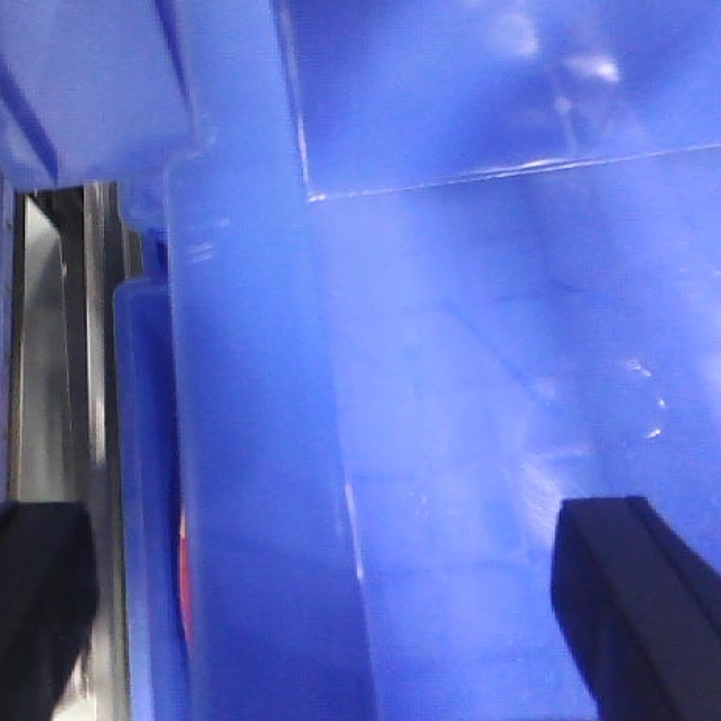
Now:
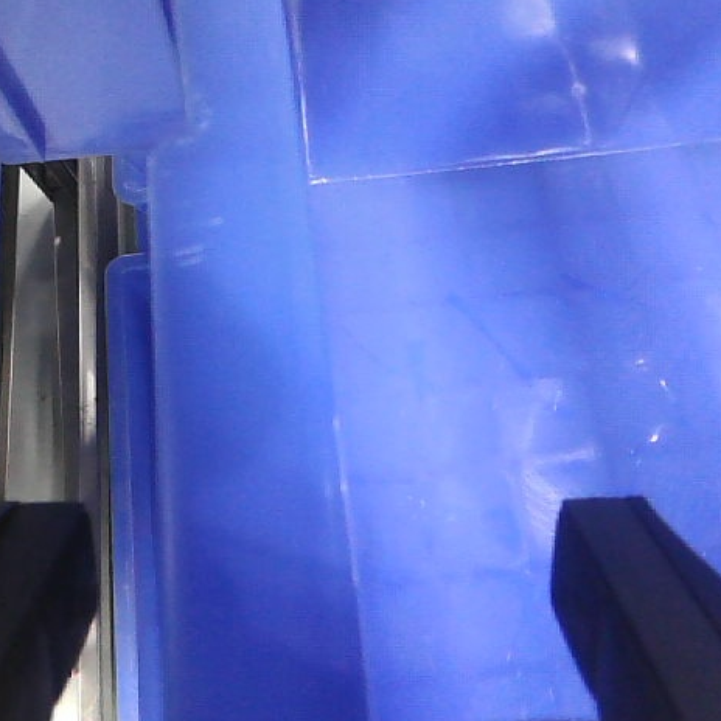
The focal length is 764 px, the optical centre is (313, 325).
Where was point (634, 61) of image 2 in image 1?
[612, 76]
